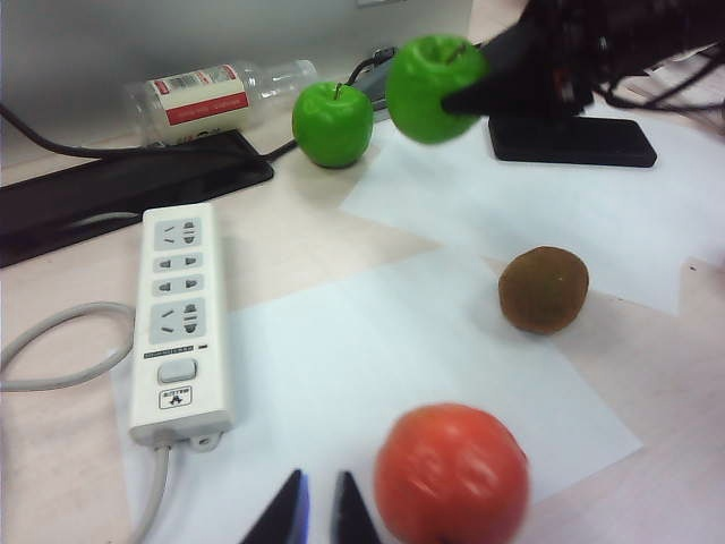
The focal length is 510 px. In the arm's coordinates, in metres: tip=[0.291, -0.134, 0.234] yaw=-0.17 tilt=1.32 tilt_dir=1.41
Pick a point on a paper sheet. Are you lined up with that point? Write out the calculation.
Paper sheet: pixel (374, 341)
Where the gripper would land if lowered vertically: below the picture
Offset right in the picture ≈ 0.002 m
Offset up in the picture ≈ 0.197 m
Picture right, in the arm's axes = (cos(yaw), sin(yaw)) = (cos(-0.17), sin(-0.17)) = (0.986, -0.169)
Picture up, in the arm's axes = (-sin(yaw), cos(yaw)) = (0.169, 0.986)
Move = offset right * picture right + offset up * picture up = 0.002 * (0.986, -0.169) + 0.197 * (0.169, 0.986) = (0.035, 0.194) m
Target = tip + move = (0.291, -0.134) + (0.035, 0.194) = (0.326, 0.060) m
Length of the move = sqrt(0.035^2 + 0.194^2) = 0.197 m
Lined up (within 0.02 m)? 0.197 >= 0.02, so no
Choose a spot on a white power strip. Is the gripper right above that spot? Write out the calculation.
White power strip: pixel (179, 323)
Where the gripper would land if lowered vertically: below the picture
Offset right in the picture ≈ -0.125 m
Offset up in the picture ≈ 0.179 m
Picture right, in the arm's axes = (cos(yaw), sin(yaw)) = (cos(-0.17), sin(-0.17)) = (0.986, -0.169)
Picture up, in the arm's axes = (-sin(yaw), cos(yaw)) = (0.169, 0.986)
Move = offset right * picture right + offset up * picture up = -0.125 * (0.986, -0.169) + 0.179 * (0.169, 0.986) = (-0.093, 0.198) m
Target = tip + move = (0.291, -0.134) + (-0.093, 0.198) = (0.198, 0.064) m
Length of the move = sqrt((-0.093)^2 + 0.198^2) = 0.219 m
Lined up (within 0.02 m)? 0.219 >= 0.02, so no
